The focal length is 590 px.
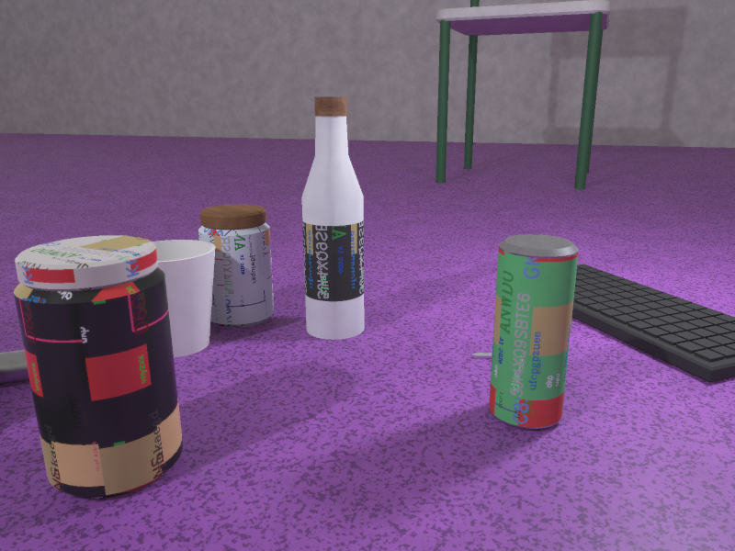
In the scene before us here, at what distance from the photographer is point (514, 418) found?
0.42 meters

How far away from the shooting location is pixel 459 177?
1814mm

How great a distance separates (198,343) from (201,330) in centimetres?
1.4

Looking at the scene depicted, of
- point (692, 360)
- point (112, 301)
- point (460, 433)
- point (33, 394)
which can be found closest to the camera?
point (112, 301)

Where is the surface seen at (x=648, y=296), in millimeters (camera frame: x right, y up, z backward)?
(313, -23, -661)

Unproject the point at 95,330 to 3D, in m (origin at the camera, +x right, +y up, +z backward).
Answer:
(-0.147, -0.030, -0.320)

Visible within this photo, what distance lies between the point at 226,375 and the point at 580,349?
12.93 inches

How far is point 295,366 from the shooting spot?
528 millimetres

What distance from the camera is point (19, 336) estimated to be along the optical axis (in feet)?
1.97

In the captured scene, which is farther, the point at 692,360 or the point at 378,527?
the point at 692,360

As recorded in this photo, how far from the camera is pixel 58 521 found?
1.100ft

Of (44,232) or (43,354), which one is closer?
(43,354)

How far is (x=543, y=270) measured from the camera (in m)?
0.39

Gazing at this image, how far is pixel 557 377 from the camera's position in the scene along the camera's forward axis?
41.3 centimetres

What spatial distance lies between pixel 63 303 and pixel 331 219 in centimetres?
28.0

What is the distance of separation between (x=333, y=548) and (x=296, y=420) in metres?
0.14

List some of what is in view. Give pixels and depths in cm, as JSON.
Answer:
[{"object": "keyboard", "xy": [657, 323], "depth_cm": 57.9}, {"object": "can", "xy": [532, 330], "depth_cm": 39.9}, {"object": "jar", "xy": [99, 363], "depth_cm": 32.6}, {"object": "bottle", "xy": [333, 230], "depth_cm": 55.7}]

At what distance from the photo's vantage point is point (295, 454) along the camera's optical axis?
0.40 metres
